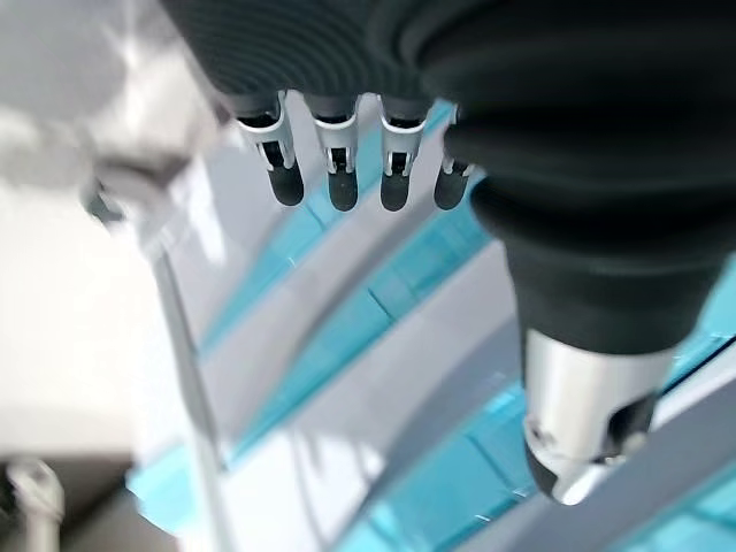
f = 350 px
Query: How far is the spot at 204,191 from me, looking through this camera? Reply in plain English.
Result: It's roughly 43.1 cm from the lens.
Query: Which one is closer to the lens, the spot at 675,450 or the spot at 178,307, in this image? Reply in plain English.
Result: The spot at 675,450 is closer.
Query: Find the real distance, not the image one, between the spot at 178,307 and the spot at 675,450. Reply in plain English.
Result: Around 38.5 cm, point to point.
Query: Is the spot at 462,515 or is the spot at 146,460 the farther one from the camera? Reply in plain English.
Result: the spot at 146,460
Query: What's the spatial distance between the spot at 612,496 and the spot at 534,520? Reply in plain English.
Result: It's about 3.0 cm.
